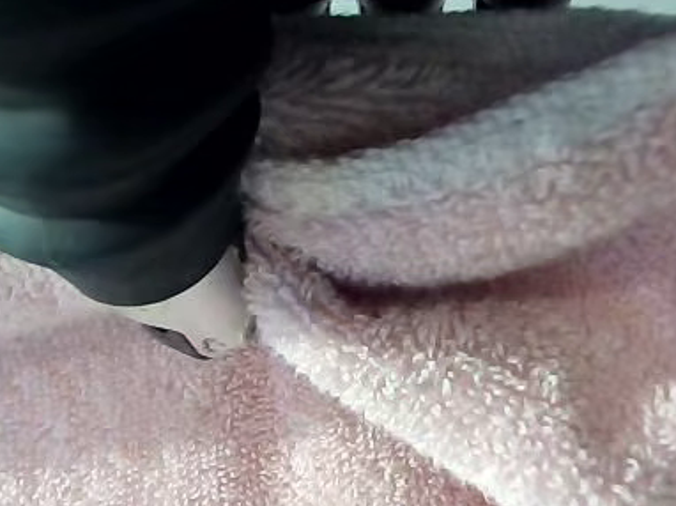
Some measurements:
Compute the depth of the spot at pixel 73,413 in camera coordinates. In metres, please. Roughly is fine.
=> 0.11 meters
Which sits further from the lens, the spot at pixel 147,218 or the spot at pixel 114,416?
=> the spot at pixel 114,416
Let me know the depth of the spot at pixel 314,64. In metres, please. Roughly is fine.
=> 0.09 meters
